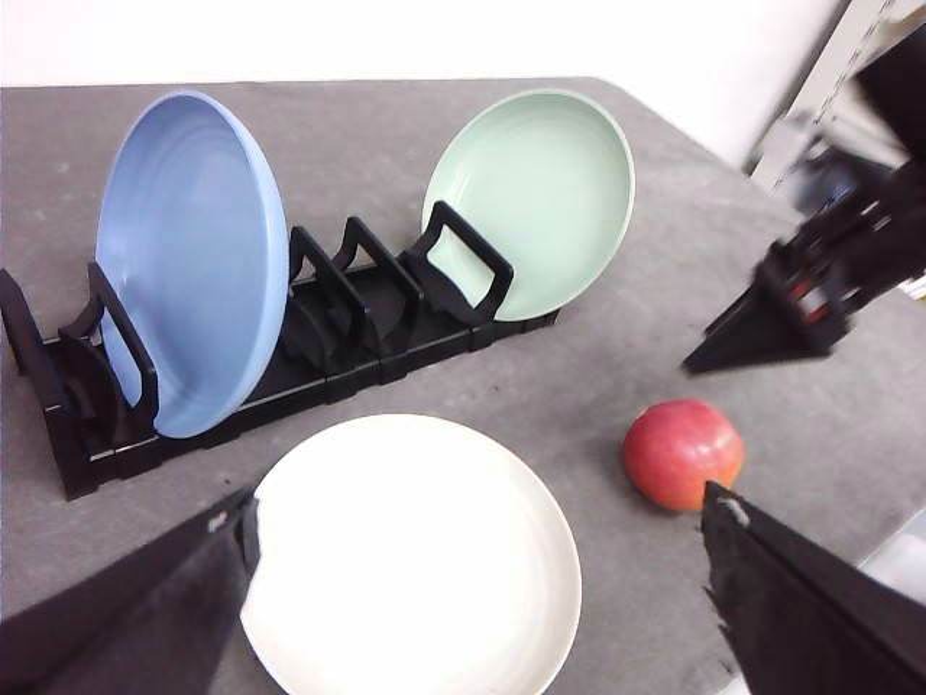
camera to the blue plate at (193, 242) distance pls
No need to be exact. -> ~42 centimetres
